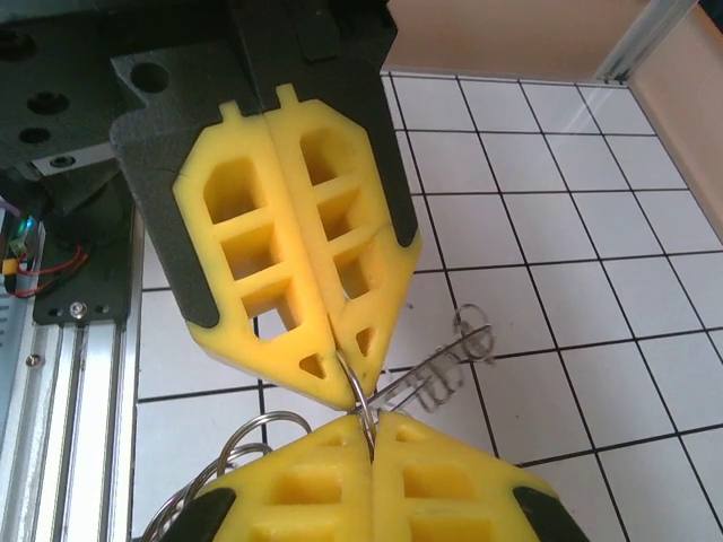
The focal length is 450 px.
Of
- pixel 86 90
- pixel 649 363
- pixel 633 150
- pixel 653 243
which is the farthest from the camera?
pixel 633 150

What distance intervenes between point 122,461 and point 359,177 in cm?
34.7

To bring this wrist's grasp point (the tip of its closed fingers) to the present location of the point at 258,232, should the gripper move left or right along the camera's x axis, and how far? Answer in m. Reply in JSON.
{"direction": "left", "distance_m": 0.022}

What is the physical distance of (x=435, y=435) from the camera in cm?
8.0

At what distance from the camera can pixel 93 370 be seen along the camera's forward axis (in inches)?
14.31

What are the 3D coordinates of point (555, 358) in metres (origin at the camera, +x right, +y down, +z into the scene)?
(0.198, 0.085, 0.454)

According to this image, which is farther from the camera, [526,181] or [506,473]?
[526,181]

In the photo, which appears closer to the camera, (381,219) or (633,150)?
(381,219)

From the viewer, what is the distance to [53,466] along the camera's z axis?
32.8cm

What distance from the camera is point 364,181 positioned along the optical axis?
90mm

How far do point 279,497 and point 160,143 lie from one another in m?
0.062

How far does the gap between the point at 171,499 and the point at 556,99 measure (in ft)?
2.253

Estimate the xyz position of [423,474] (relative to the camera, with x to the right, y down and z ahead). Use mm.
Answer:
(10, 32, 70)

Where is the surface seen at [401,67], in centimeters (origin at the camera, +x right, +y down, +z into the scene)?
(5.7, -29.4, 62.6)

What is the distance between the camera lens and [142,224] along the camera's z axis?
42.9cm

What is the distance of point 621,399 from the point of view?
17.61 inches

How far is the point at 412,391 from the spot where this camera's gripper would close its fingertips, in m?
0.324

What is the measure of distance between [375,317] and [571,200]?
0.549 metres

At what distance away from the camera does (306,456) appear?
0.073 meters

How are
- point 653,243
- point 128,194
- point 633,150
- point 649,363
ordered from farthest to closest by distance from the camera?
point 633,150, point 653,243, point 649,363, point 128,194

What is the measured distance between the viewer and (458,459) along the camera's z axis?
0.232ft

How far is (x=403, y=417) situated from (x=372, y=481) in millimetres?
22

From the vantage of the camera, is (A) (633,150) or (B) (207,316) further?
(A) (633,150)

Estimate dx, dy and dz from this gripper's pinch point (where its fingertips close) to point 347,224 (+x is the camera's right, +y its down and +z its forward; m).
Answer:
(-0.005, -0.046, 0.007)

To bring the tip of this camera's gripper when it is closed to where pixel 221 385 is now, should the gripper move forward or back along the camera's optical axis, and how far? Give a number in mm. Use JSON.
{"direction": "forward", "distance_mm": 285}

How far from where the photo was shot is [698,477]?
425 millimetres

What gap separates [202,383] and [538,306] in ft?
1.134
